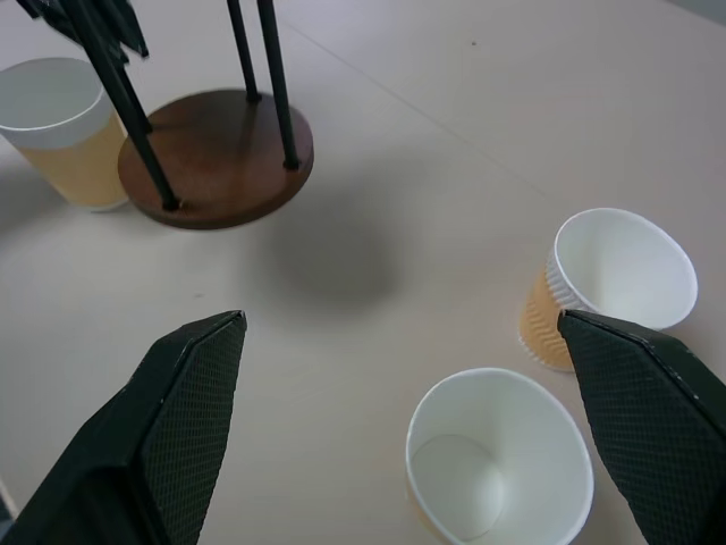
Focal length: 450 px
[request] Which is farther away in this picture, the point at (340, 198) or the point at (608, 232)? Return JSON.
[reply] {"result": "point at (340, 198)"}
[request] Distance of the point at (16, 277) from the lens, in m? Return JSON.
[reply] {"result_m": 0.303}
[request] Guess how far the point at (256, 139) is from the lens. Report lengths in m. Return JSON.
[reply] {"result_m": 0.239}
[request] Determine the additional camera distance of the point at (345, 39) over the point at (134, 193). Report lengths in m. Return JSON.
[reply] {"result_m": 0.243}
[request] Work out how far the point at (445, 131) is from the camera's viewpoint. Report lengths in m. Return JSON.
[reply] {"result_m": 0.394}
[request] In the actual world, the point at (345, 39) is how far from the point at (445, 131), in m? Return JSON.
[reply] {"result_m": 0.162}
